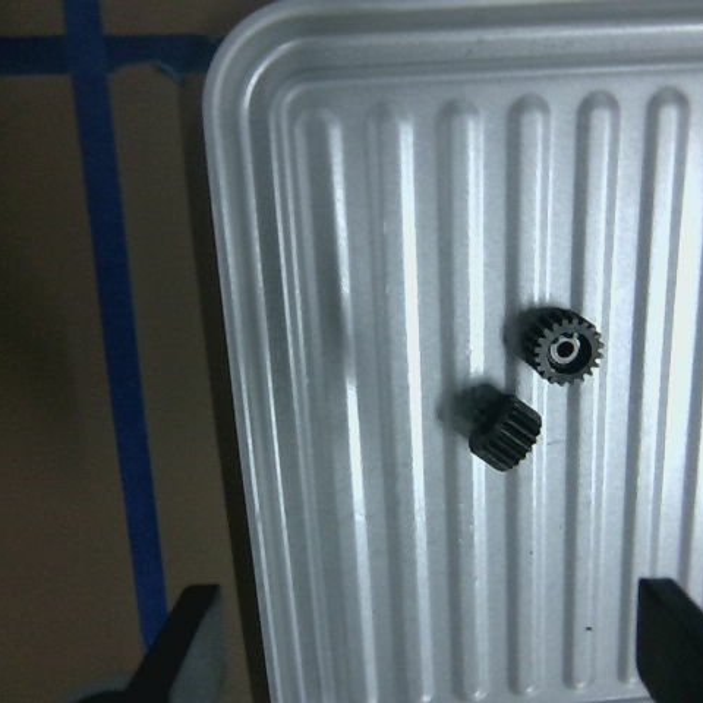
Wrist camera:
From what the wrist cam shows, up or down to be dead-on the ribbed metal tray at (435,169)? up
What forward distance along the gripper's axis separates the fingertips from the small black gear at (558,343)? 2.1 inches
What's the approach-axis offset to the ribbed metal tray at (435,169) from the fingertips? 1.9 inches
Move the end effector until it points at the small black gear at (558,343) — how far in each direction, sideways and vertical? right 1.7 inches; up 2.2 inches
